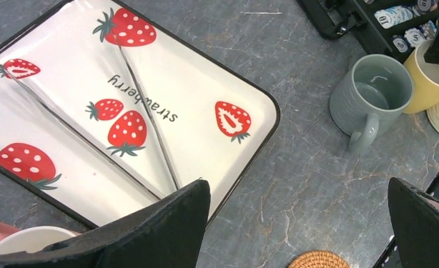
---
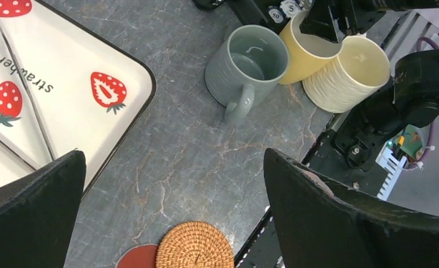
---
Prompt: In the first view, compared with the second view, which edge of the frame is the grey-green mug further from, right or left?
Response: left

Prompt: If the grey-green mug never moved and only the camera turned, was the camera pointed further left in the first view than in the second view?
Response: yes

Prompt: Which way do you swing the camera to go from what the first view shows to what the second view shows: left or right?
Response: right

